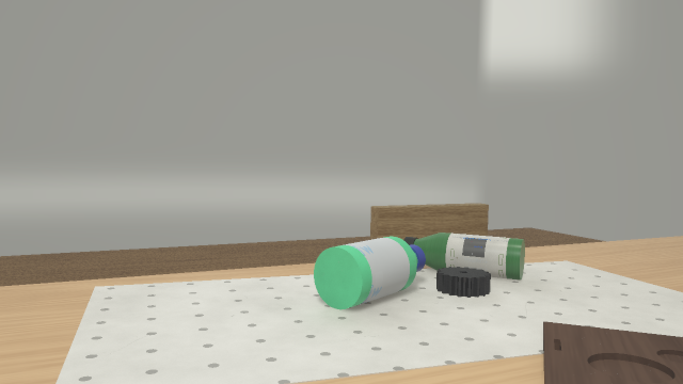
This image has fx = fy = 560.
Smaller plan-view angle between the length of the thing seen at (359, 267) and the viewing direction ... 39°
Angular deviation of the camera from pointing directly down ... 86°
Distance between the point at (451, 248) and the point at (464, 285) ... 9.5 cm
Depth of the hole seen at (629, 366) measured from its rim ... 0.5 cm
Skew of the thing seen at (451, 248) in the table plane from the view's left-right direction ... 25°
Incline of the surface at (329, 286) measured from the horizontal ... 90°
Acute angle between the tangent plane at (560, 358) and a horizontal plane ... 0°
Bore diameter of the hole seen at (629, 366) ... 5.0 cm
